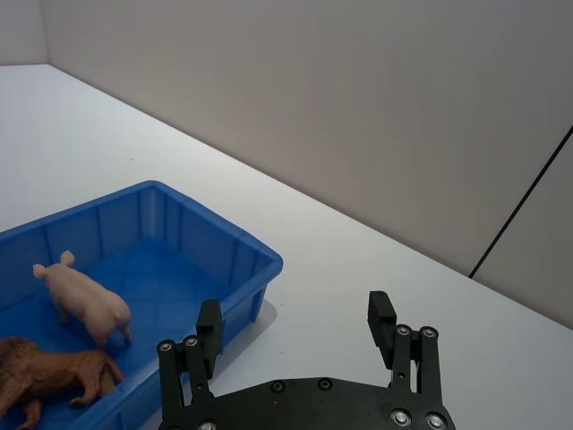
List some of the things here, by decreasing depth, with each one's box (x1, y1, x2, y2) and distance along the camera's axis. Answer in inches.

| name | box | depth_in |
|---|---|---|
| blue plastic bin | [0, 182, 283, 430] | 15.5 |
| pink pig figurine | [33, 251, 132, 348] | 10.1 |
| brown lion figurine | [0, 337, 124, 430] | 8.9 |

